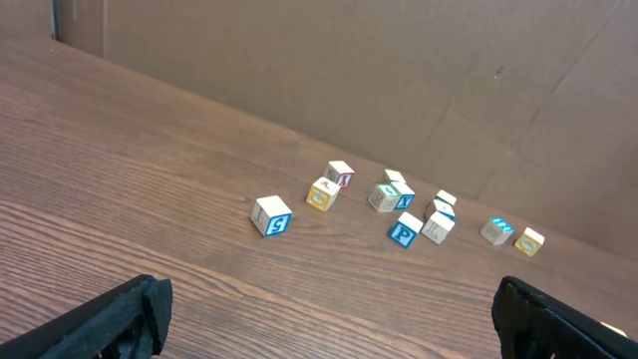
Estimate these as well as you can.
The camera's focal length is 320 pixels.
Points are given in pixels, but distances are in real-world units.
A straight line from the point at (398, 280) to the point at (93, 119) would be 438 mm long.
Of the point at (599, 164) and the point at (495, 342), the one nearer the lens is the point at (495, 342).
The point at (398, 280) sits 370 mm from the camera.
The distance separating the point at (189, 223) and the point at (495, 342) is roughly 346 mm.
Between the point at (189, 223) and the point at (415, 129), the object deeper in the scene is the point at (415, 129).
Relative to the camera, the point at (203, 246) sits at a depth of 312 mm.
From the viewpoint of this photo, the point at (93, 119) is 422 mm away.
